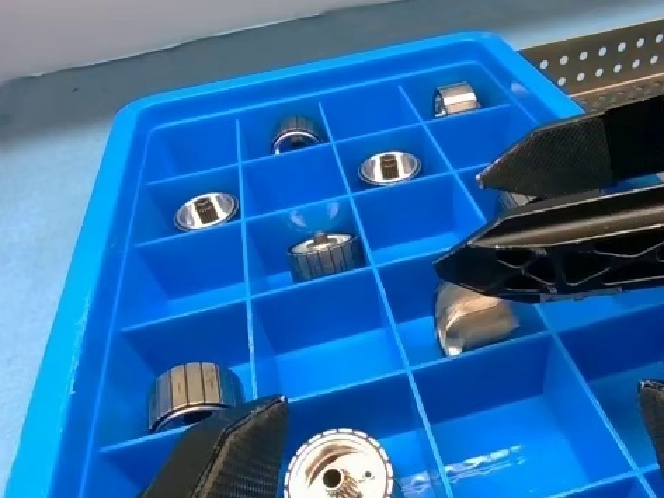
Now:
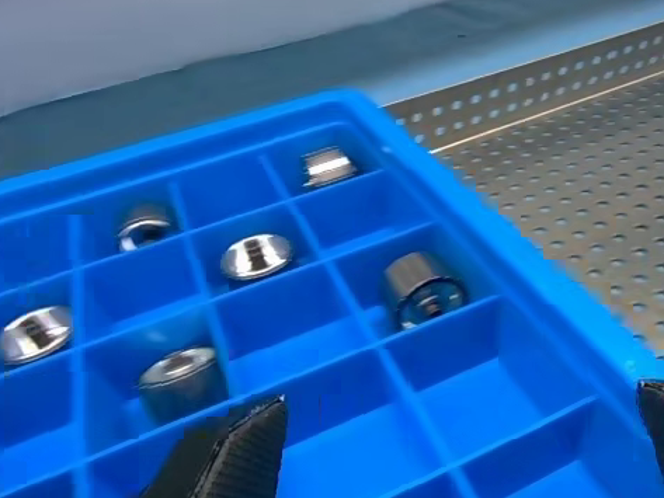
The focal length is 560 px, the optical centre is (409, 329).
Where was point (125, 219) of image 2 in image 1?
[280, 128]
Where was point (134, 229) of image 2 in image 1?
[286, 138]
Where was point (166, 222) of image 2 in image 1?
[312, 134]
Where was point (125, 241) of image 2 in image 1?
[277, 147]
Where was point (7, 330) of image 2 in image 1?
[187, 205]
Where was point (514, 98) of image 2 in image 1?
[642, 54]
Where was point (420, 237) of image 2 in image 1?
hidden
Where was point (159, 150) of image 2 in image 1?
[315, 70]
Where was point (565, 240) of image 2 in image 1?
out of view
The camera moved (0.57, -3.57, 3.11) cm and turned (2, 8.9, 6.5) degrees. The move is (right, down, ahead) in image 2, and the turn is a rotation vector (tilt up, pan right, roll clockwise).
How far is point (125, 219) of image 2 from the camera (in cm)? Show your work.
In image 1: (280, 128)
Lens distortion: small
With the camera's turn undone = (280, 128) rotated by (-2, -8.9, -6.5) degrees = (164, 161)
Parallax in y = 161 - 219 = -58 px
Pixels from centre = 161 - 329 = -168 px
Depth = (focal length * move down - pixels from centre * move ahead) / parallax = (560 * (-3.57) - (-168) * 3.11) / (-58) = (-1999.2 - (-522.48)) / (-58) = -1476.72 / (-58) = 25.5 cm
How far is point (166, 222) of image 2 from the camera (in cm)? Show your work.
In image 1: (312, 134)
Lens distortion: small
With the camera's turn undone = (312, 134) rotated by (-2, -8.9, -6.5) degrees = (200, 165)
Parallax in y = 165 - 222 = -57 px
Pixels from centre = 165 - 329 = -164 px
Depth = (focal length * move down - pixels from centre * move ahead) / parallax = (560 * (-3.57) - (-164) * 3.11) / (-57) = (-1999.2 - (-510.04)) / (-57) = -1489.16 / (-57) = 26.1 cm
